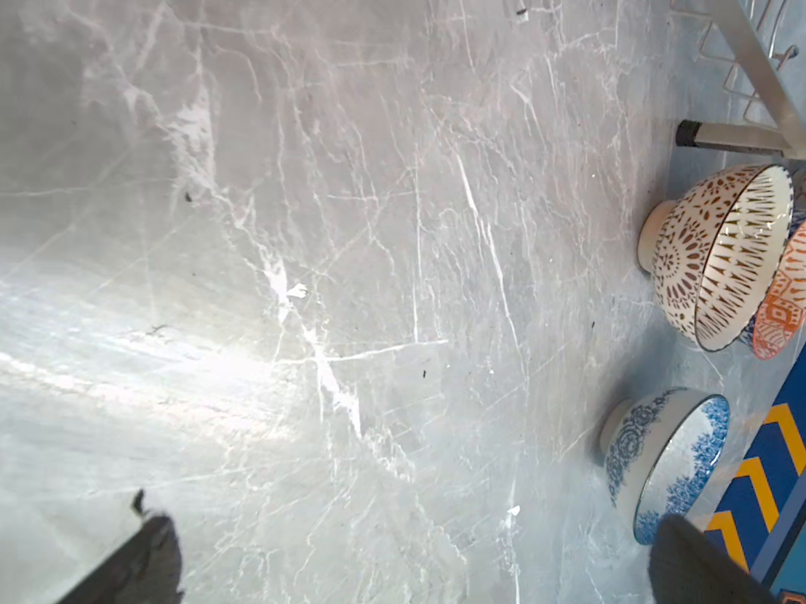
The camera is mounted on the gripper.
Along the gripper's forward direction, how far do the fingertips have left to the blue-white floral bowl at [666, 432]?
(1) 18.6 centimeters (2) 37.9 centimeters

1

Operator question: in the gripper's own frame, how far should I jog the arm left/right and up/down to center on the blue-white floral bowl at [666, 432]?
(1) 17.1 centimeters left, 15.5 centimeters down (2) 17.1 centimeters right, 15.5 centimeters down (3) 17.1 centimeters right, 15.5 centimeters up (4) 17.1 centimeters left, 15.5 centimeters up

2

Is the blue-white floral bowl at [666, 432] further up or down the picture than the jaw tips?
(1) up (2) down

1

